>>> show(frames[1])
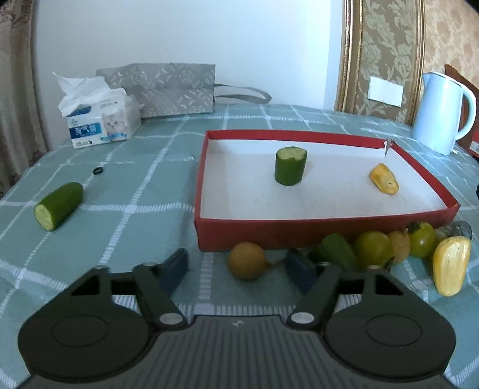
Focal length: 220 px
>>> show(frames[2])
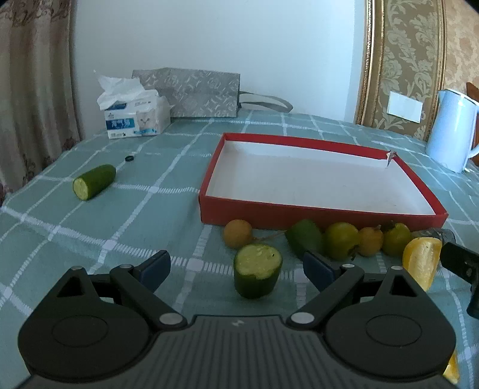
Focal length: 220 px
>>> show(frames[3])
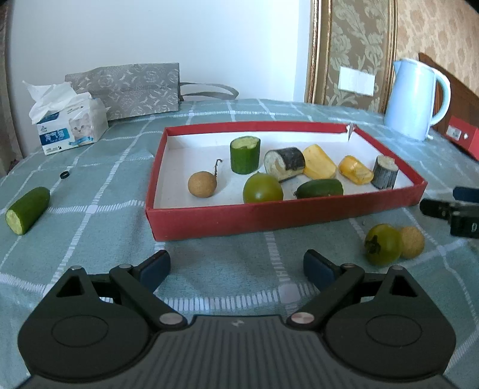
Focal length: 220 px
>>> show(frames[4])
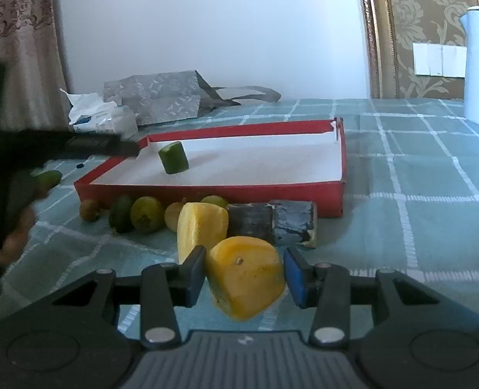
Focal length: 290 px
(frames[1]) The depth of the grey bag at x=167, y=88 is forty-five centimetres.
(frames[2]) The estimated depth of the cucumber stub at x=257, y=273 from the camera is fourteen centimetres.
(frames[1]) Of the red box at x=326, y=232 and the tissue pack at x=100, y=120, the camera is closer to the red box.
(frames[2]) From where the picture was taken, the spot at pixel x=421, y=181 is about twenty-six centimetres away.
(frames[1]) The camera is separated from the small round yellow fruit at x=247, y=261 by fifteen centimetres.
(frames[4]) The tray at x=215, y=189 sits twenty-five centimetres from the camera.
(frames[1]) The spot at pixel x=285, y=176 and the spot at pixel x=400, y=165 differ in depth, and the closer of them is the spot at pixel x=285, y=176.
